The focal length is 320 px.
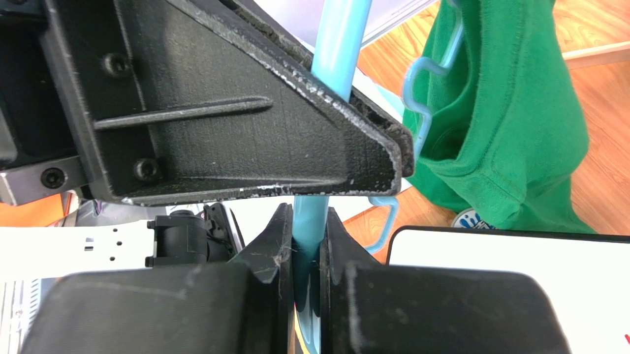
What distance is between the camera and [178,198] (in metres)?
0.09

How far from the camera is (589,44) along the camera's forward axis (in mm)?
436

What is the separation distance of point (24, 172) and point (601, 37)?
62.1 centimetres

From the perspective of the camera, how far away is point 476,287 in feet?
0.11

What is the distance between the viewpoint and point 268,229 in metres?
0.11

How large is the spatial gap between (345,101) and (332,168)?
1.6 cm

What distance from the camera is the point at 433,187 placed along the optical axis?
1.295ft

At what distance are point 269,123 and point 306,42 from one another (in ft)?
1.91

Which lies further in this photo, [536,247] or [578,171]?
[578,171]

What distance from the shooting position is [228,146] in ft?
0.29

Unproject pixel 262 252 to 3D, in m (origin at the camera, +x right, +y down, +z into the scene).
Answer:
(-0.014, 0.021, 0.088)

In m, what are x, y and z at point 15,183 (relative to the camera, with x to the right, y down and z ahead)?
(-0.077, 0.002, 0.082)

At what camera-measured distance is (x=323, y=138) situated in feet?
0.25

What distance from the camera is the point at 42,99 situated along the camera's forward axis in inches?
3.49

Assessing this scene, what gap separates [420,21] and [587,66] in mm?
256

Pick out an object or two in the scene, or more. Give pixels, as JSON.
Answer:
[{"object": "t-shirt", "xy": [510, 125]}]

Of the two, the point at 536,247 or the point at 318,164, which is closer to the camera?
the point at 318,164

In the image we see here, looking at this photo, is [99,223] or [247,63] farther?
[99,223]
